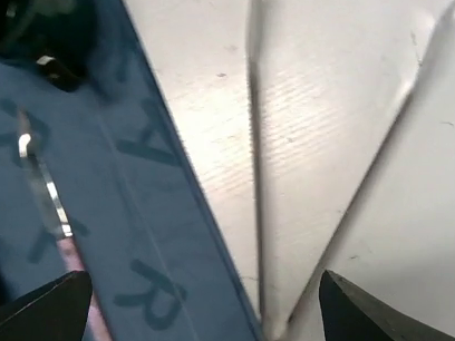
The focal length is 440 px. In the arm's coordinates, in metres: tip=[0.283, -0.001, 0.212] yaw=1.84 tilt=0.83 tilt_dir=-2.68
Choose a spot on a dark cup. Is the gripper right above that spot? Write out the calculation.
Dark cup: pixel (22, 33)
Spot straight below the gripper: (266, 237)
Error right in the picture ≈ -0.146 m
Error up in the picture ≈ 0.133 m
Picture right, in the arm's axes = (cos(yaw), sin(yaw)) = (cos(1.84), sin(1.84)) = (-0.266, 0.964)
Picture up, in the arm's axes = (-sin(yaw), cos(yaw)) = (-0.964, -0.266)
Move = error right × picture right + error up × picture up = -0.146 × (-0.266, 0.964) + 0.133 × (-0.964, -0.266) = (-0.089, -0.176) m
Target = tip + move = (0.283, -0.001) + (-0.089, -0.176) = (0.194, -0.177) m
Distance to move = √((-0.089)² + (-0.176)²) = 0.197 m
Lined up (within 0.02 m)? 0.197 ≥ 0.02, so no
